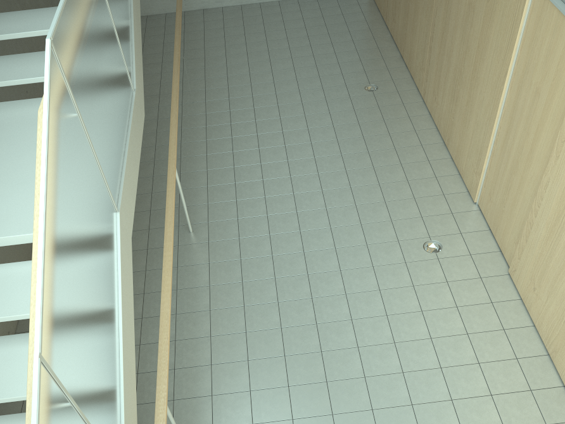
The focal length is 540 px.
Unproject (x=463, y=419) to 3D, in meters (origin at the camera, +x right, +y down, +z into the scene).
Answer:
(1.42, 1.57, 3.93)

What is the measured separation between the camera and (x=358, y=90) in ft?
26.3

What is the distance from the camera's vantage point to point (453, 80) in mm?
6513

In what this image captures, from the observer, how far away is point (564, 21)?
4299mm

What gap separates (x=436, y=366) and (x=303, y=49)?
6.02 meters

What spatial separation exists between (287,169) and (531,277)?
310 cm

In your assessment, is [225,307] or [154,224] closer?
[225,307]

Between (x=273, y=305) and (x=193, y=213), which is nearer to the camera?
(x=273, y=305)

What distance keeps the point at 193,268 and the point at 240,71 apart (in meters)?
4.06

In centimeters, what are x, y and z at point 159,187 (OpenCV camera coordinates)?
(-143, -26, 661)

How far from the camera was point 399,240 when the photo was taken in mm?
5609

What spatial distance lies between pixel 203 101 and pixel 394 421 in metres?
5.49

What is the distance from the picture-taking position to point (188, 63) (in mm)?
9008

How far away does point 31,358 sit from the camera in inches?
88.8

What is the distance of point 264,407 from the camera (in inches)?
163

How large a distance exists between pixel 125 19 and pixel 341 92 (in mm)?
3711

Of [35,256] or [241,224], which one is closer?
[35,256]

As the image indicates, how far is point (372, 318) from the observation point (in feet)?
15.8

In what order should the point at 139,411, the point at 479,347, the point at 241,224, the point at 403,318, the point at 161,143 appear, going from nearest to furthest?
the point at 139,411
the point at 479,347
the point at 403,318
the point at 241,224
the point at 161,143

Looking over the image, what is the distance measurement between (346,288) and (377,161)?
2091 millimetres

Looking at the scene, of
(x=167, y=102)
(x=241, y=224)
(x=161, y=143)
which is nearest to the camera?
(x=241, y=224)

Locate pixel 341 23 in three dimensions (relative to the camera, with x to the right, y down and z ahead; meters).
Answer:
(0.94, -2.85, 9.69)

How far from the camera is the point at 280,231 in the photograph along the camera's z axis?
585cm
